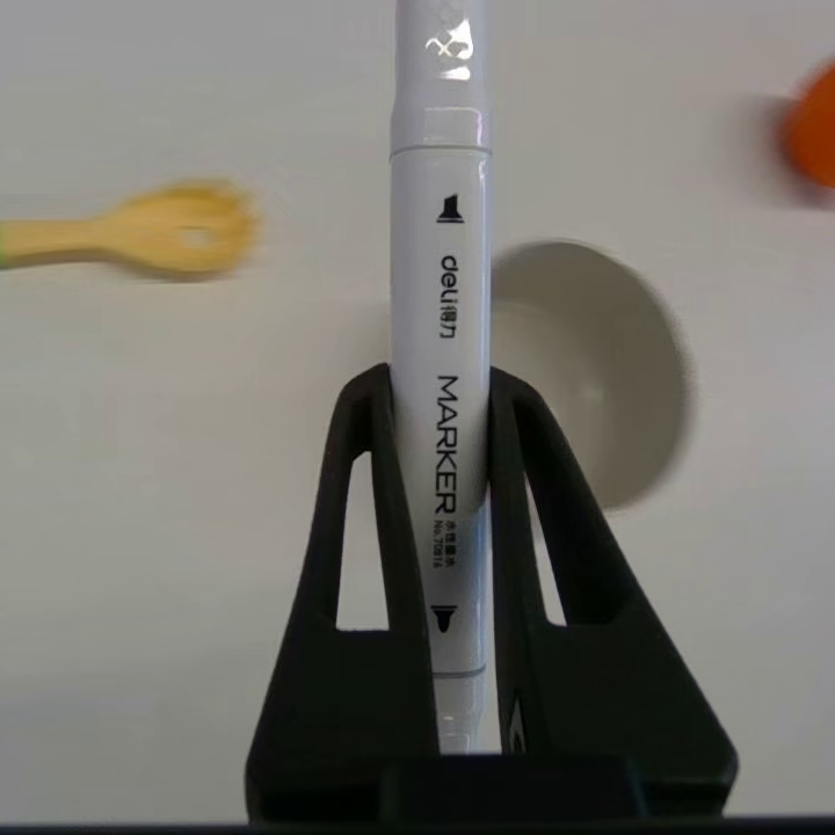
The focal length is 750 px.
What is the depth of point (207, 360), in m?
0.305
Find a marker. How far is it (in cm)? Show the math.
Position in the image: (441, 108)
Opposite edges: (392, 376), (488, 376)
Apparent span = 488 − 392 = 96 px
Actual span ≈ 1.3 cm
Depth = focal length × actual span ÷ apparent span = 750 × 1.3 ÷ 96 = 10.2 cm
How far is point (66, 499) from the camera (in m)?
0.276
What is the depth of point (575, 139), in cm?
39.5
